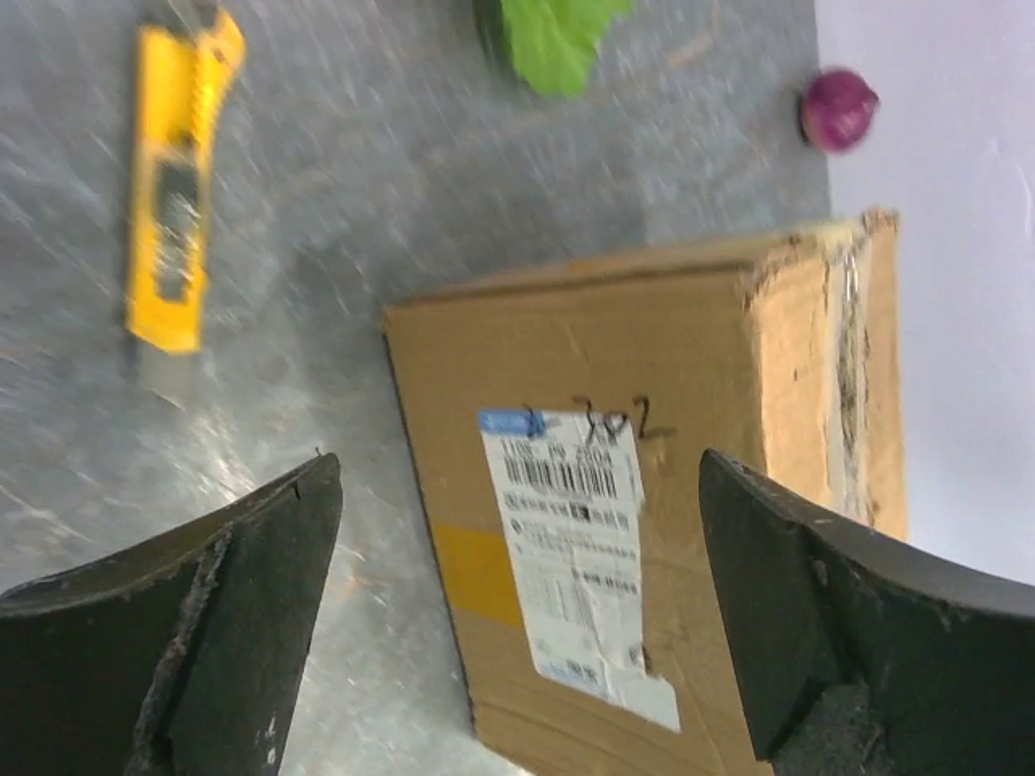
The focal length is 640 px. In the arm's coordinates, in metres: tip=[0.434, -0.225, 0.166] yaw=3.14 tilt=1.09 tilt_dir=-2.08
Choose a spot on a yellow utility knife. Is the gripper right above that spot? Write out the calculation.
Yellow utility knife: pixel (191, 44)
Spot straight below the gripper: (267, 444)
Gap right in the picture ~ -0.035 m
Gap up in the picture ~ 0.146 m
Picture right, in the arm's axes = (cos(yaw), sin(yaw)) = (cos(3.14), sin(3.14)) = (-1.000, 0.002)
Picture up, in the arm's axes = (-sin(yaw), cos(yaw)) = (-0.002, -1.000)
Move = gap right * picture right + gap up * picture up = -0.035 * (-1.000, 0.002) + 0.146 * (-0.002, -1.000) = (0.035, -0.146) m
Goal = tip + move = (0.434, -0.225) + (0.035, -0.146) = (0.469, -0.371) m
Distance to move = sqrt(0.035**2 + (-0.146)**2) = 0.150 m
Lined up (within 0.02 m)? 0.150 >= 0.02, so no
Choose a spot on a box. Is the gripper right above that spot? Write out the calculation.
Box: pixel (566, 388)
Spot straight below the gripper: (267, 444)
Gap right in the picture ~ 0.065 m
Gap up in the picture ~ 0.021 m
Picture right, in the arm's axes = (cos(yaw), sin(yaw)) = (cos(3.14), sin(3.14)) = (-1.000, 0.002)
Picture up, in the arm's axes = (-sin(yaw), cos(yaw)) = (-0.002, -1.000)
Move = gap right * picture right + gap up * picture up = 0.065 * (-1.000, 0.002) + 0.021 * (-0.002, -1.000) = (-0.065, -0.021) m
Goal = tip + move = (0.434, -0.225) + (-0.065, -0.021) = (0.369, -0.246) m
Distance to move = sqrt((-0.065)**2 + (-0.021)**2) = 0.068 m
Lined up (within 0.02 m)? 0.068 >= 0.02, so no
